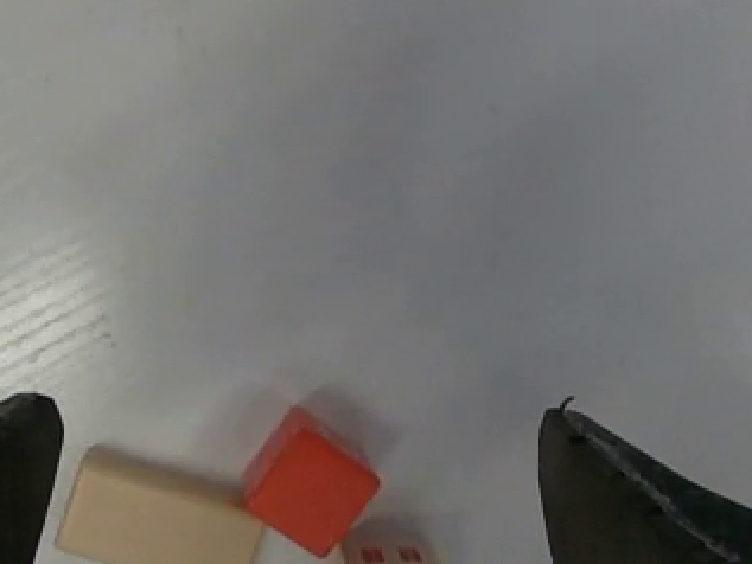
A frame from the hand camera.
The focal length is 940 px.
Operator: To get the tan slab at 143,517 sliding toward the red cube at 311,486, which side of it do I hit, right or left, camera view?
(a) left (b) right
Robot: a
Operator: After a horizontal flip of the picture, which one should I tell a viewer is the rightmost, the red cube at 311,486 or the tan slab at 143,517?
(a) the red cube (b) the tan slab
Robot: b
